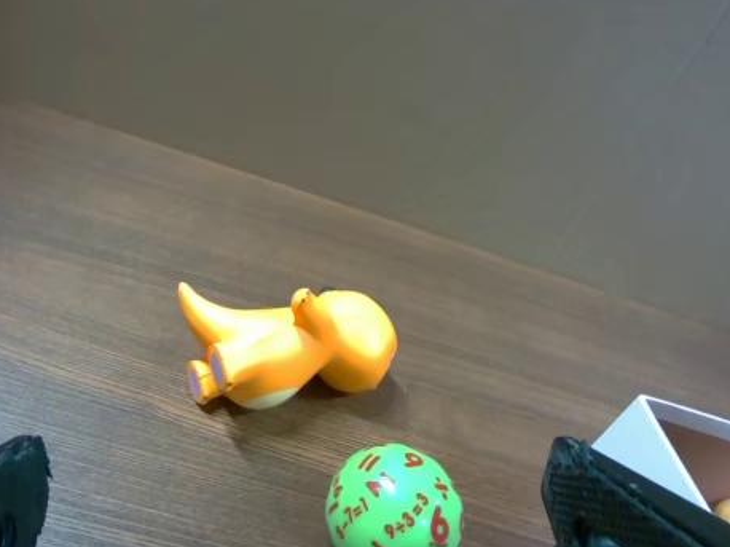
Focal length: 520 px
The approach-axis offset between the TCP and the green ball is three inches.
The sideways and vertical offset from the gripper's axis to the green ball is two inches right and five inches down.
